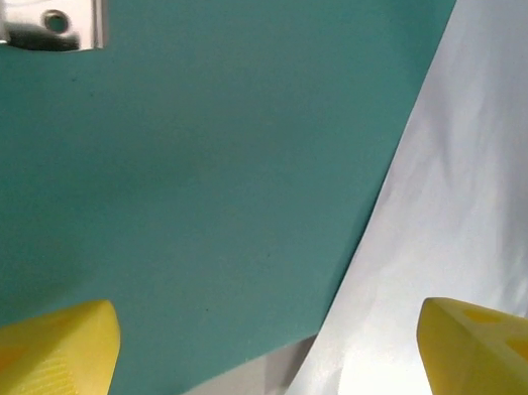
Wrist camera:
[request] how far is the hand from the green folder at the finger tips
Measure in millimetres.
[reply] 47 millimetres
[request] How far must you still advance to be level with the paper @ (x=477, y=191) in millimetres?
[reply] 116 millimetres
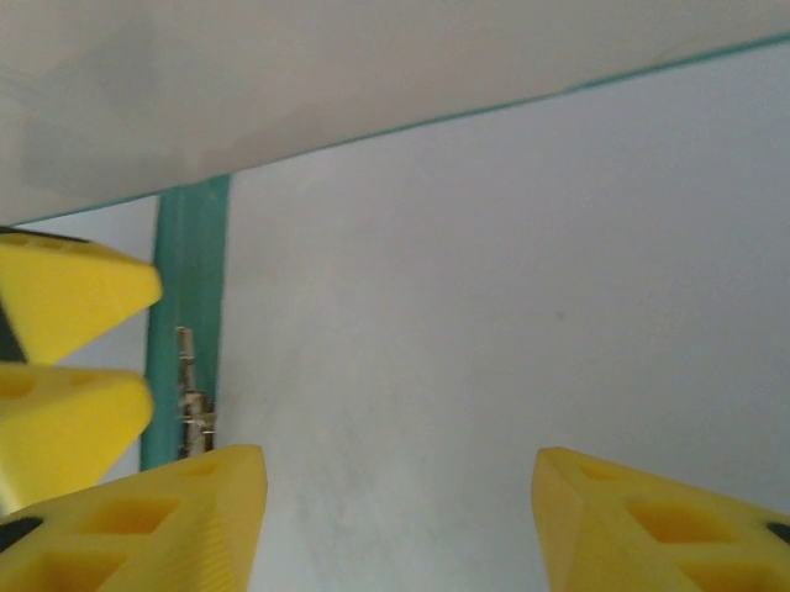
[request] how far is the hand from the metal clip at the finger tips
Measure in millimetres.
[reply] 136 millimetres
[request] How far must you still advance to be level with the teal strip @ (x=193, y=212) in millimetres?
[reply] 159 millimetres
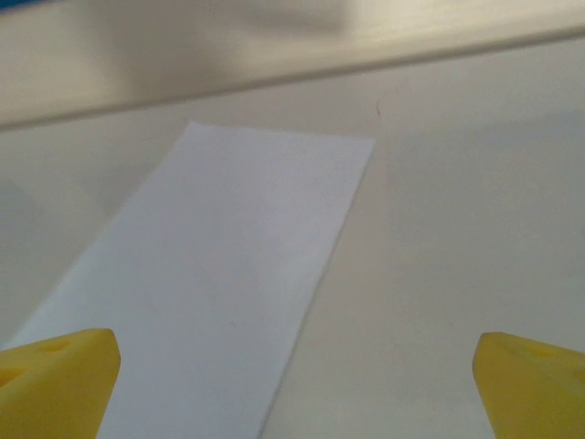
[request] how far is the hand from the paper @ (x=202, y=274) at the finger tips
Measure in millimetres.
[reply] 187 millimetres
